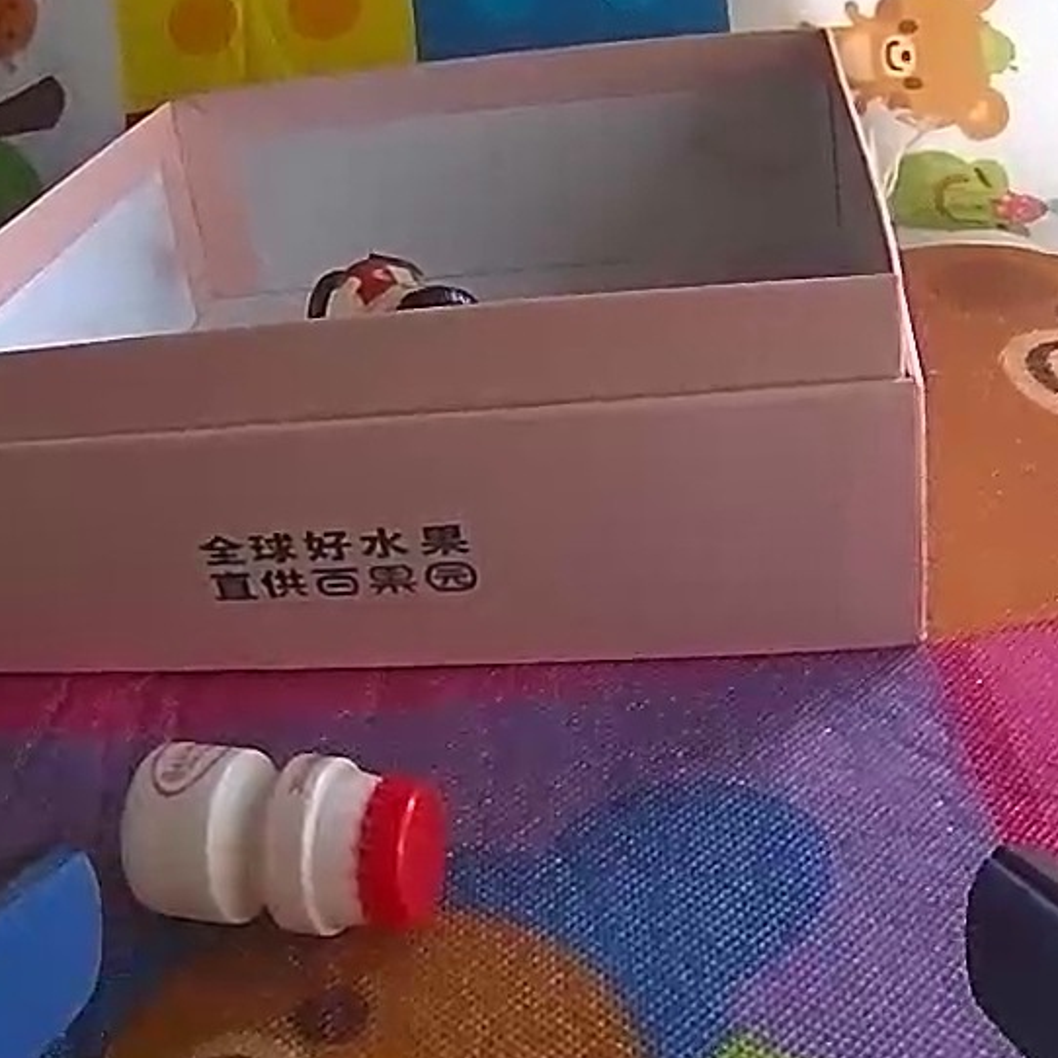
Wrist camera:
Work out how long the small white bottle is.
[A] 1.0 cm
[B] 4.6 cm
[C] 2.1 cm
B
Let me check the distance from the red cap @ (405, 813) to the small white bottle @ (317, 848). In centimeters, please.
1.3 cm
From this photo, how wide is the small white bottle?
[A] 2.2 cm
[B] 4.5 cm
A
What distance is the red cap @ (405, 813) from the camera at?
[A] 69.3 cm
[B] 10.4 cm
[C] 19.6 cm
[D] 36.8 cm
C
